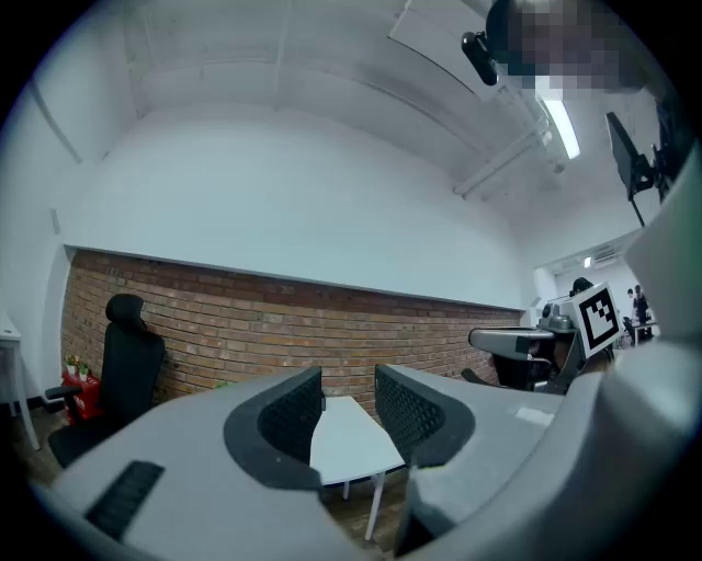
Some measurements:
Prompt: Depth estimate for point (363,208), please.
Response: 46.1in

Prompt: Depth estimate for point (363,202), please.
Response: 46.8in

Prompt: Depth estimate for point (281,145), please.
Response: 42.1in

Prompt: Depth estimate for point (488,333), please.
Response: 6.4in

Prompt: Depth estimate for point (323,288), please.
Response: 42.1in

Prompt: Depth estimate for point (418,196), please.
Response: 57.9in

